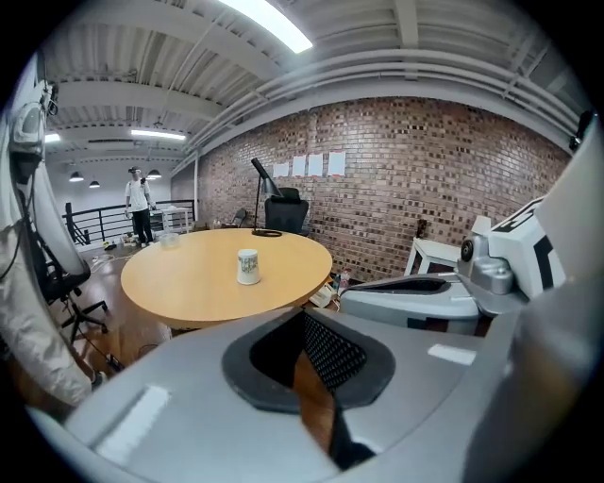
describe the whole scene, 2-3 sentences A wide fisheye view shows a round light-wood table with a cup and a black desk lamp, with grey gripper parts filling the foreground. Behind it is a brick wall with white sheets of paper on it, under a white ceiling with exposed pipes and strip lights. Dark office chairs are around the room, and a person in a light top stands near a railing in the background.
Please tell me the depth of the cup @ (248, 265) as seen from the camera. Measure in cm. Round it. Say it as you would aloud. thirty-nine centimetres
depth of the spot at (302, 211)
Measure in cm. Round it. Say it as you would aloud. one hundred fifty-seven centimetres
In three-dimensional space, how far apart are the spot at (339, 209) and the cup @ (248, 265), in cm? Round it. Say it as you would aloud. one hundred fifty-four centimetres
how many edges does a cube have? 12 edges
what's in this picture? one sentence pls A fisheye view from a gripper of a round wooden table with a light-coloured patterned cup on it, in a room with a brick wall.
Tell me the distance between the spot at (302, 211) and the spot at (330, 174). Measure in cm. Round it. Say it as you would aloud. sixty-five centimetres
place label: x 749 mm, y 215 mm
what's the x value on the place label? 749 mm
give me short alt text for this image Gripper camera view of a cup on a round table in a brick-walled workspace.
